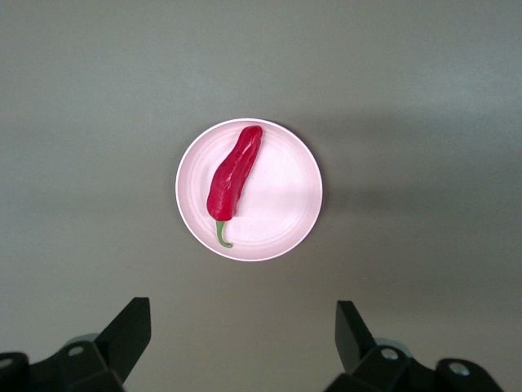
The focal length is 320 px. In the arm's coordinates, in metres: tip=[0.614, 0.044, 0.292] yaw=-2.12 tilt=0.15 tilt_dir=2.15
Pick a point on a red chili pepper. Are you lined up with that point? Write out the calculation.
Red chili pepper: pixel (231, 175)
Spot straight below the gripper: (269, 197)
Gap right in the image ≈ -0.047 m
Gap up in the image ≈ 0.037 m
Image right, in the arm's axes = (cos(yaw), sin(yaw)) = (cos(-2.12), sin(-2.12)) = (-0.522, -0.853)
Image up, in the arm's axes = (-sin(yaw), cos(yaw)) = (0.853, -0.522)
Move = gap right · image right + gap up · image up = -0.047 · (-0.522, -0.853) + 0.037 · (0.853, -0.522) = (0.056, 0.021) m
New position = tip + move = (0.614, 0.044) + (0.056, 0.021) = (0.670, 0.065) m
Distance to move = √(0.056² + 0.021²) = 0.060 m
Lined up (within 0.02 m)? 0.060 ≥ 0.02, so no
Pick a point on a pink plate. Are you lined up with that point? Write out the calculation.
Pink plate: pixel (280, 203)
Spot straight below the gripper: (269, 197)
Gap right in the image ≈ 0.014 m
Gap up in the image ≈ -0.009 m
Image right, in the arm's axes = (cos(yaw), sin(yaw)) = (cos(-2.12), sin(-2.12)) = (-0.522, -0.853)
Image up, in the arm's axes = (-sin(yaw), cos(yaw)) = (0.853, -0.522)
Move = gap right · image right + gap up · image up = 0.014 · (-0.522, -0.853) + (-0.009) · (0.853, -0.522) = (-0.015, -0.007) m
New position = tip + move = (0.614, 0.044) + (-0.015, -0.007) = (0.599, 0.037) m
Distance to move = √((-0.015)² + (-0.007)²) = 0.017 m
Lined up (within 0.02 m)? 0.017 < 0.02, so yes
